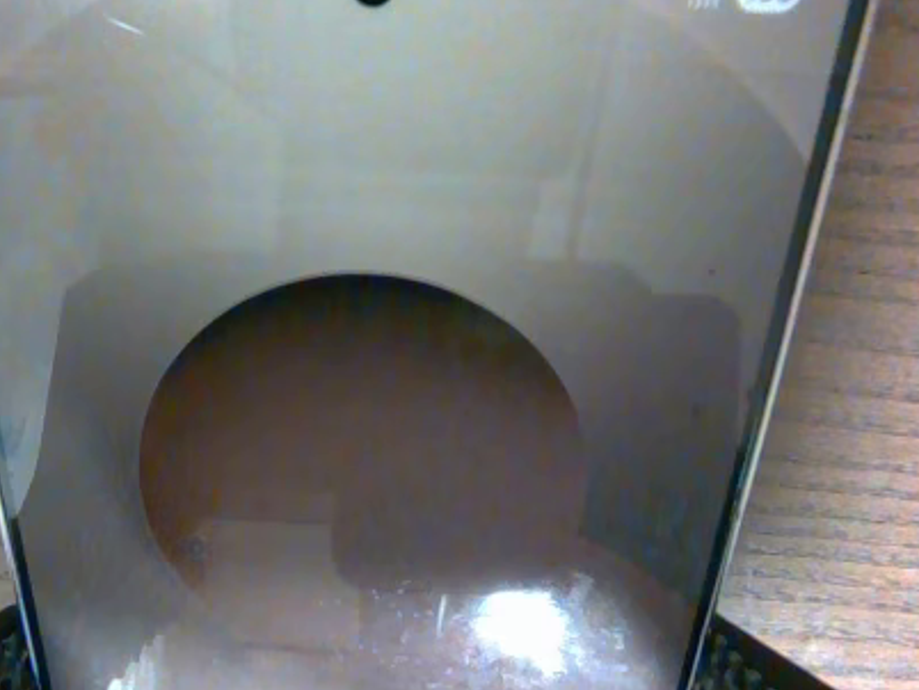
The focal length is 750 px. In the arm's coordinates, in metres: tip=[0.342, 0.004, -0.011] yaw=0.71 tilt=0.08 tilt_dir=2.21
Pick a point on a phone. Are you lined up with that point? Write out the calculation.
Phone: at (376, 225)
Where the gripper would land: (358, 651)
Offset right in the image: about 0.001 m
Offset up in the image: about 0.055 m
Image right, in the arm's axes = (cos(yaw), sin(yaw)) = (cos(0.71), sin(0.71)) = (0.758, 0.652)
Image up, in the arm's axes = (-sin(yaw), cos(yaw)) = (-0.652, 0.758)
Move = offset right * image right + offset up * image up = 0.001 * (0.758, 0.652) + 0.055 * (-0.652, 0.758) = (-0.035, 0.042) m
New position = tip + move = (0.342, 0.004) + (-0.035, 0.042) = (0.307, 0.046) m
Distance to move = sqrt((-0.035)^2 + 0.042^2) = 0.055 m
Lined up (within 0.02 m)? 0.055 >= 0.02, so no
